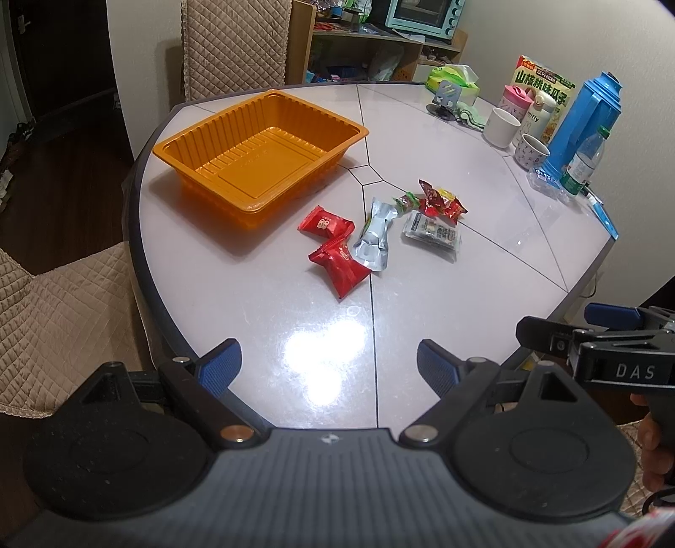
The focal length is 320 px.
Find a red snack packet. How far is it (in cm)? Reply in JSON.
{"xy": [345, 272], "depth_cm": 36.2}
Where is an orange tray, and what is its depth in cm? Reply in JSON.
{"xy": [258, 153], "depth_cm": 50.2}
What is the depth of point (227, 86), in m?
1.09
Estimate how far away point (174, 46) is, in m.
1.01
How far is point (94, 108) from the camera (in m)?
1.79
